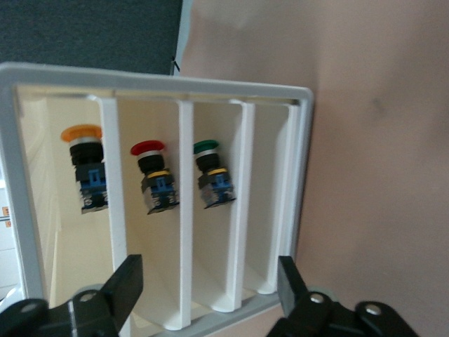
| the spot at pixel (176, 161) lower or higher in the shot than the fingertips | higher |
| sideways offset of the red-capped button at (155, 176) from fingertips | 6.6cm left |
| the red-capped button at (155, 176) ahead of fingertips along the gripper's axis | 12.9cm |
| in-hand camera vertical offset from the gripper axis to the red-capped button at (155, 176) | 4.6cm up |
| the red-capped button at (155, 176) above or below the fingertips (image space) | above |
